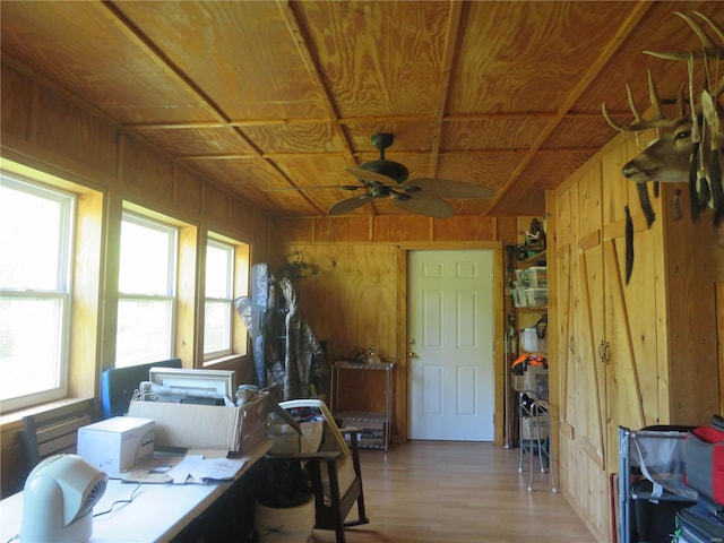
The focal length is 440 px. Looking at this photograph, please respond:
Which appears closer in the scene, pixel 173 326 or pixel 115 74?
pixel 115 74

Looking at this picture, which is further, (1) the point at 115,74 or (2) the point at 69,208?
(2) the point at 69,208

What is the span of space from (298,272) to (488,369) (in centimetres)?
232

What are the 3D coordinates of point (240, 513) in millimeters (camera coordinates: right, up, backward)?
(-688, -1366, -2461)

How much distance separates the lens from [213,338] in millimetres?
4078

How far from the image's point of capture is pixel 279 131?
8.53 feet

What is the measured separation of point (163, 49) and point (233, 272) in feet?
9.56

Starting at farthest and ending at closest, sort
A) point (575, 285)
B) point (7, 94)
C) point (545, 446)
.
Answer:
1. point (545, 446)
2. point (575, 285)
3. point (7, 94)

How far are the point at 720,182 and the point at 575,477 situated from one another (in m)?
2.64

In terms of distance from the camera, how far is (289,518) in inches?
86.3

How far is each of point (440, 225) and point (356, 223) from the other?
0.95 metres

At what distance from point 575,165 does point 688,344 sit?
5.05 ft

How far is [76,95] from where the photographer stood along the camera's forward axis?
215 cm

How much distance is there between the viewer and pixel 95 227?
2453 millimetres

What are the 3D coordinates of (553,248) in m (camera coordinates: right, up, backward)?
(1.61, 0.20, -3.66)

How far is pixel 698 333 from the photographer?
2.00 metres

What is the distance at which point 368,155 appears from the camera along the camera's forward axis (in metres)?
2.99

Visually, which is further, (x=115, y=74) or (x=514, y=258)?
(x=514, y=258)

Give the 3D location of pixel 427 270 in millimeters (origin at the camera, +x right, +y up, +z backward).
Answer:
(735, 6, -4914)

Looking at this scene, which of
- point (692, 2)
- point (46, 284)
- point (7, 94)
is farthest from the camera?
point (46, 284)

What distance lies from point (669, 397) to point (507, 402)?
107 inches

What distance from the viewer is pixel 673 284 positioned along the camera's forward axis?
202 cm

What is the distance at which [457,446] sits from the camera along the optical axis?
457cm
